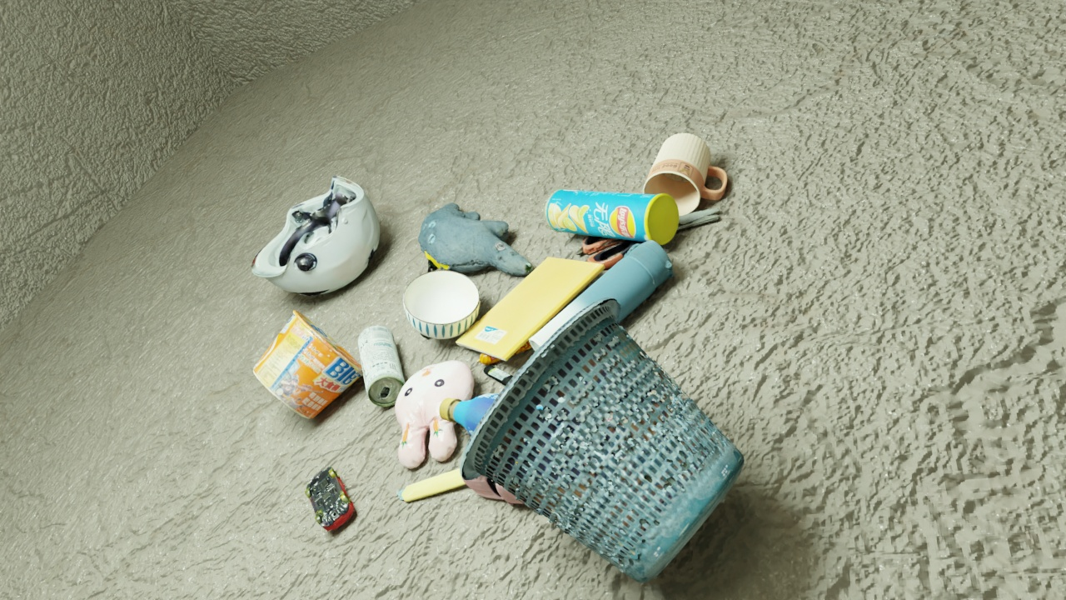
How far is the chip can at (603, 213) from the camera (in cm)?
113.6
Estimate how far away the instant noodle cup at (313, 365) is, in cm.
119.4
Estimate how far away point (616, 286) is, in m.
0.986
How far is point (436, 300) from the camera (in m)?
1.144
